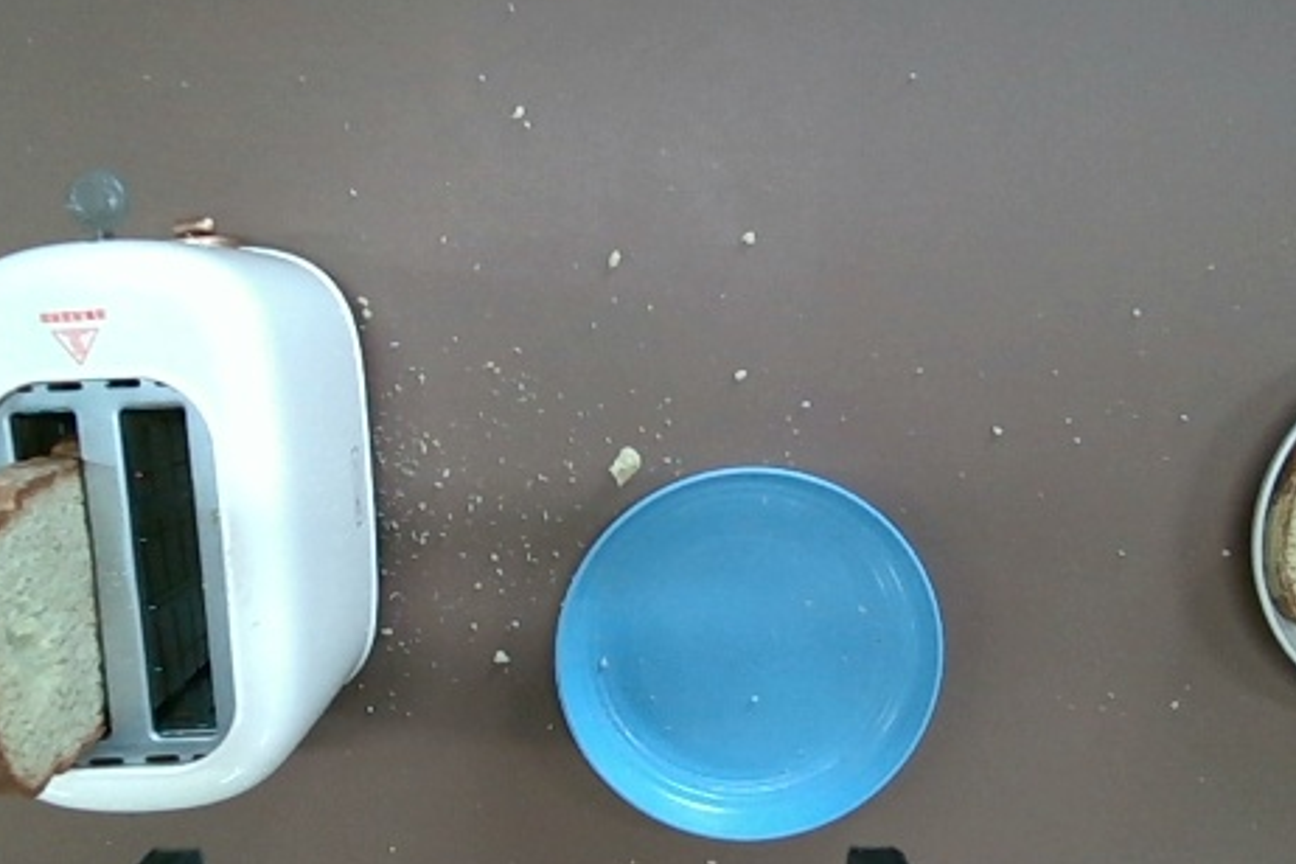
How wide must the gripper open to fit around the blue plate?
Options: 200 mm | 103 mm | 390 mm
200 mm

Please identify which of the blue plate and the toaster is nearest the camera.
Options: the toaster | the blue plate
the toaster

